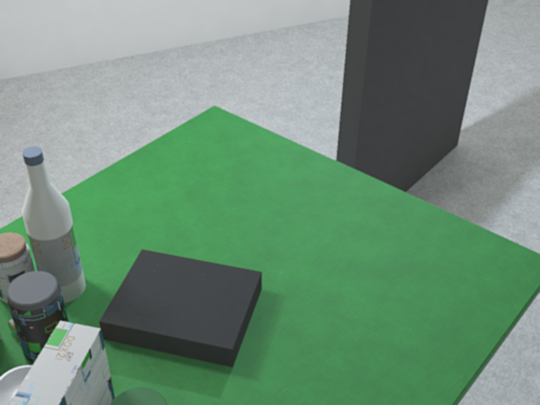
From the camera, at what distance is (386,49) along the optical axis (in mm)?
2028

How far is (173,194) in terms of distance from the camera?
1.519 m

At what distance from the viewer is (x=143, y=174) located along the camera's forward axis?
157.5 cm

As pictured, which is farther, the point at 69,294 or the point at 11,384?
the point at 69,294

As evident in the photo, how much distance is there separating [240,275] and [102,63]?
238.4 cm

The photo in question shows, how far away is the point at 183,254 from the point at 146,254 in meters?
0.091

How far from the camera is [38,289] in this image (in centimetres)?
109.5

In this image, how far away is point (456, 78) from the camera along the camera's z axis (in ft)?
8.396

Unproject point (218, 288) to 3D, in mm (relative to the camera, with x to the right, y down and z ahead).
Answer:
(-90, 151, 1237)

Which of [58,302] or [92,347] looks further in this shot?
[58,302]

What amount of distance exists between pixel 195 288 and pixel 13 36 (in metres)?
2.349

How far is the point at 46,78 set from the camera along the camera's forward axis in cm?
326.3

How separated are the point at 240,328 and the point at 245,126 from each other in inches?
27.08

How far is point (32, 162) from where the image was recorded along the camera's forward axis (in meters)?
1.105

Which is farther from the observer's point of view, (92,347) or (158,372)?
(158,372)

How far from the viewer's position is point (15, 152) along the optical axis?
2798mm

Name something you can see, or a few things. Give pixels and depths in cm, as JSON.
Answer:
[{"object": "box", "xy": [183, 307], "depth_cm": 120.2}]

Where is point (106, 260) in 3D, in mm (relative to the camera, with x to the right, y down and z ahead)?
(-312, 110, 1357)
